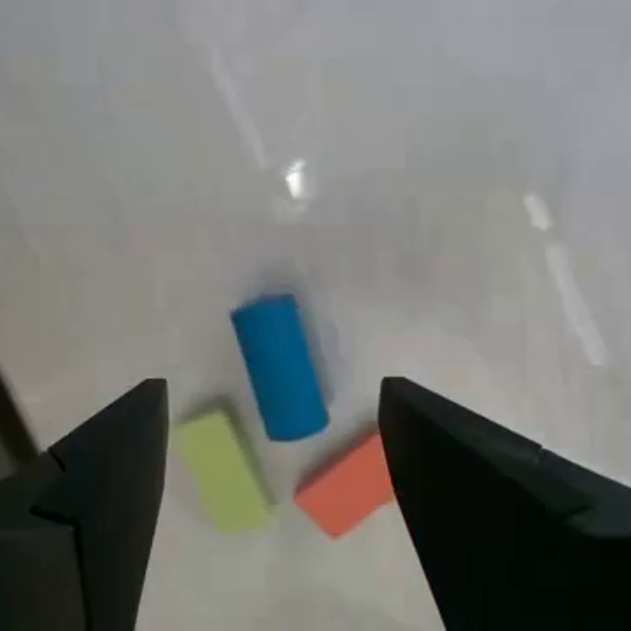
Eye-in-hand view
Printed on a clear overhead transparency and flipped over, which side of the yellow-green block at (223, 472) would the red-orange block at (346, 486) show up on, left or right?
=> Left
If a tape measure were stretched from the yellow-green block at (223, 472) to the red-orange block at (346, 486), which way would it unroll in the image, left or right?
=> Right
